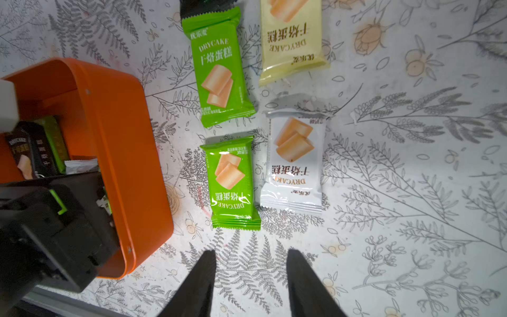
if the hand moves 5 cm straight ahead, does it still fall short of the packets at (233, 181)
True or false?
True
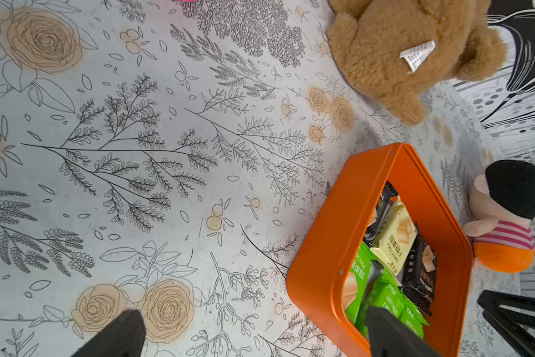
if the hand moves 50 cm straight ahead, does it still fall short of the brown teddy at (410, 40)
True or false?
False
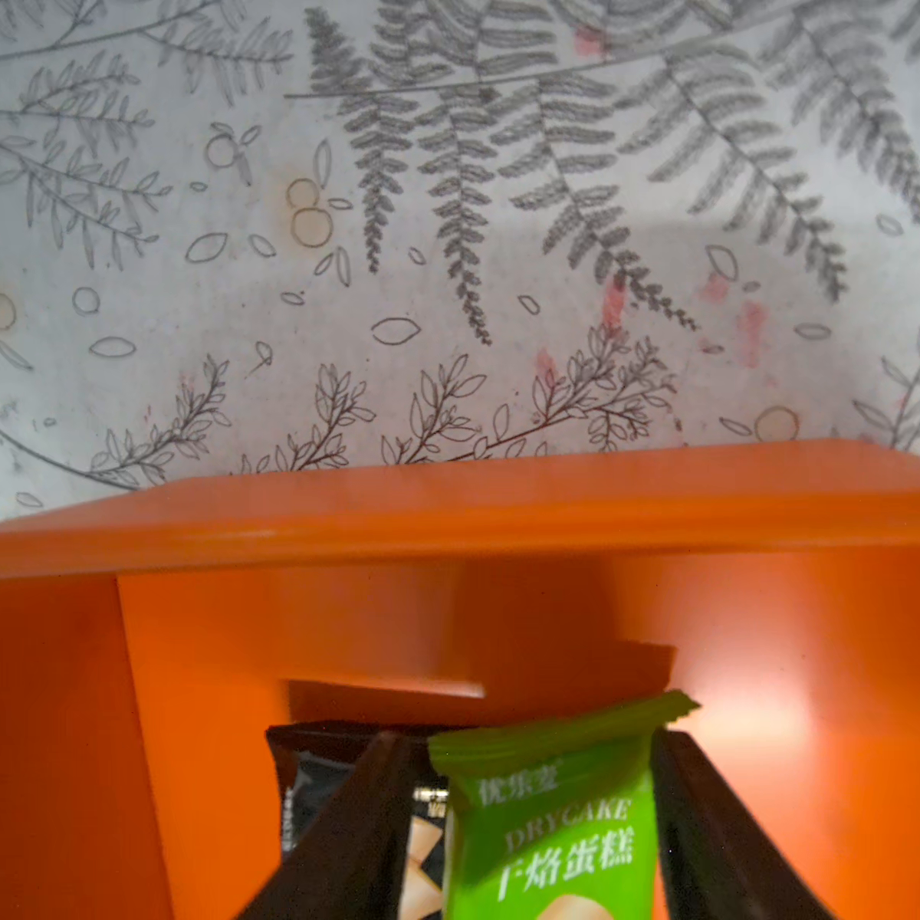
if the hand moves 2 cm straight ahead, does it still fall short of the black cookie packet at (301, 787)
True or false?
False
